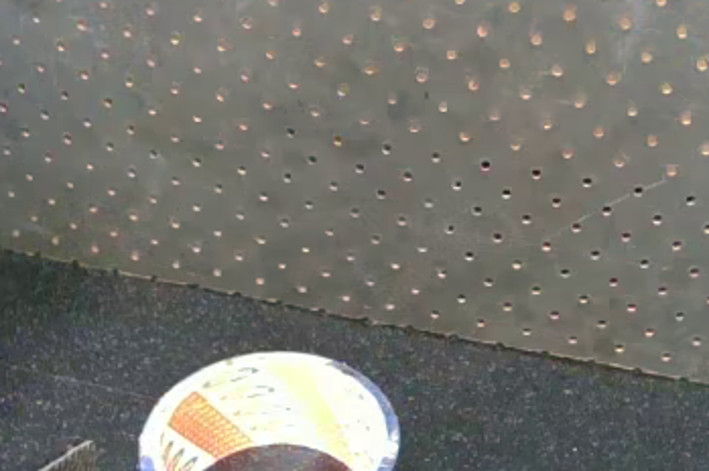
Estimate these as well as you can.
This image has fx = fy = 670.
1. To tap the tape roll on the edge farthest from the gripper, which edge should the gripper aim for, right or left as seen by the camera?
left
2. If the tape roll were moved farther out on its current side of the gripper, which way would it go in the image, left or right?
left
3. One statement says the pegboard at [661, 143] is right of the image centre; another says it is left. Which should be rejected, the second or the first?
the second
